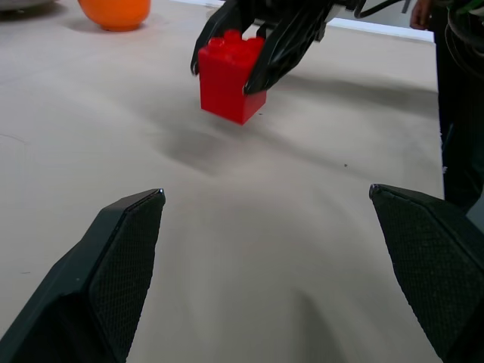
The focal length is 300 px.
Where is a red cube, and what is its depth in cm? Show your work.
Location: (228, 60)
Endpoints: (230, 30), (233, 121)
Size in pixels = sqrt((233 - 230)**2 + (121 - 30)**2) = 91 px
Physical size ~ 5.4 cm
Depth = focal length * physical size / size in pixels = 300 * 5.4 / 91 = 17.8 cm
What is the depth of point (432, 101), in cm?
31.9
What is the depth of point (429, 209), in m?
0.07
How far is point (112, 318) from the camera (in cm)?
6.3
